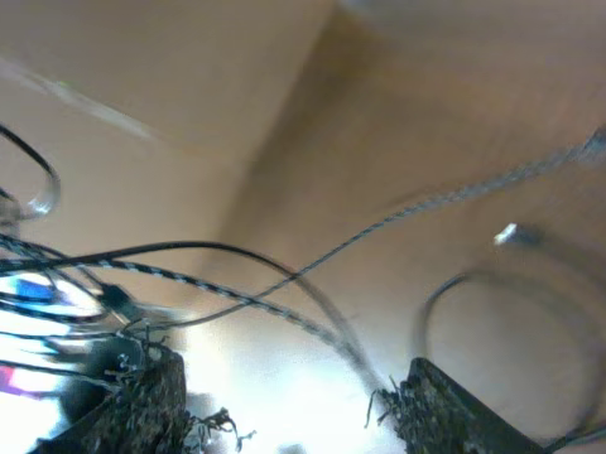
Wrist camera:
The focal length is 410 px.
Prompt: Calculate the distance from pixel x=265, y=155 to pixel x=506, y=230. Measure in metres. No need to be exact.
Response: 0.60 metres.

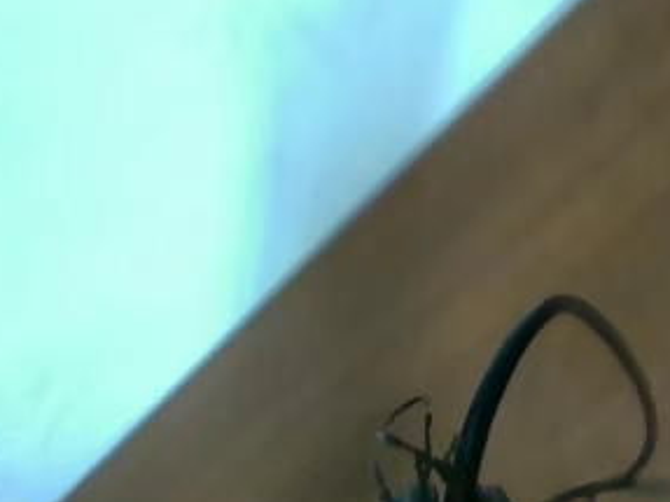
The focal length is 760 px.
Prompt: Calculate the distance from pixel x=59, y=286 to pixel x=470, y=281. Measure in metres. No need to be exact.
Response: 0.29 metres.

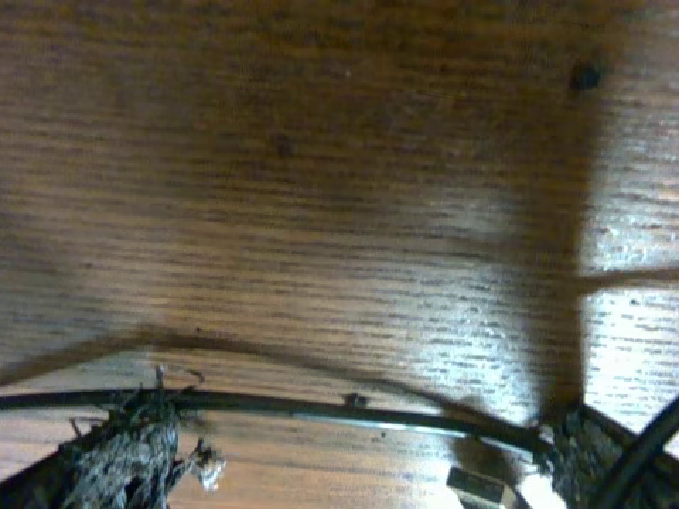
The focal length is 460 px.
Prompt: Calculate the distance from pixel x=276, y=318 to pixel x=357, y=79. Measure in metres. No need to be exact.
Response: 0.04 metres.

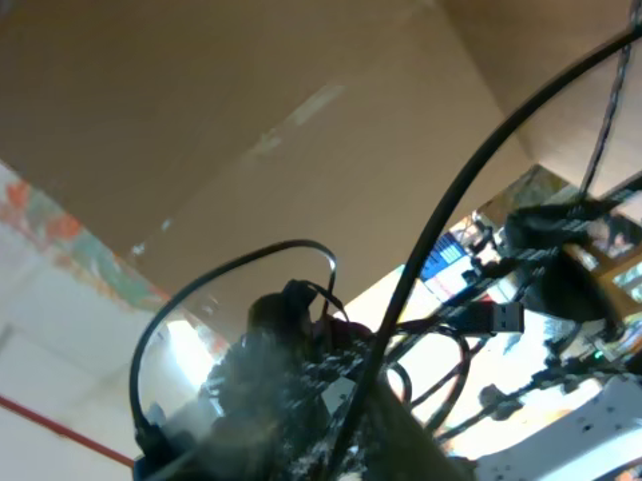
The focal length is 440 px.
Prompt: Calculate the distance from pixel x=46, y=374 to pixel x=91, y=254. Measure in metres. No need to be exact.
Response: 0.71 metres.

